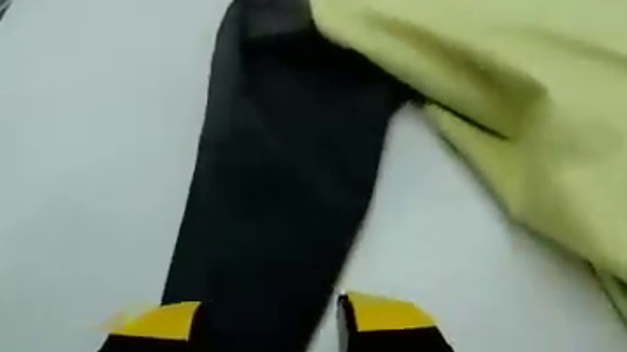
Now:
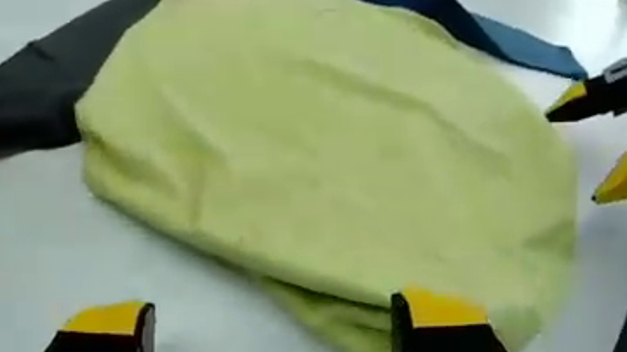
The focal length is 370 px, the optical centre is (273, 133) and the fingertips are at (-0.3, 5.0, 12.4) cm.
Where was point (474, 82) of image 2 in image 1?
out of view
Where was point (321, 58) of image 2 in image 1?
[532, 20]
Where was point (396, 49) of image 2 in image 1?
[592, 4]
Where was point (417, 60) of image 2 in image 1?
[615, 14]
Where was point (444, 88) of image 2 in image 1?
out of view
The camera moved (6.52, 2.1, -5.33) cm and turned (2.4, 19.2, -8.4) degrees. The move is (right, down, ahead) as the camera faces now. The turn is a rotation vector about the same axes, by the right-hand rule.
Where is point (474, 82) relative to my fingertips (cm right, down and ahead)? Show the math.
Match in image 1: out of view, so can't triangulate
Depth: about 29.0 cm
Right of the camera: about 17.8 cm
Down from the camera: about -4.5 cm
Offset = (right, down, depth) - fingertips = (17.8, -4.5, 29.0) - (-0.3, 5.0, 12.4) = (18.1, -9.5, 16.6) cm
If I closed now, would that point be between the fingertips? no
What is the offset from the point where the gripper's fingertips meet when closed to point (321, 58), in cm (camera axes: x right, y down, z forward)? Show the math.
Match in image 1: (532, 20)
Lens distortion: too large to triangulate
Depth: about 28.2 cm
Right of the camera: about 3.7 cm
Down from the camera: about -5.9 cm
Offset = (right, down, depth) - fingertips = (3.7, -5.9, 28.2) - (-0.3, 5.0, 12.4) = (4.0, -10.9, 15.8) cm
If I closed now, would that point be between the fingertips? no
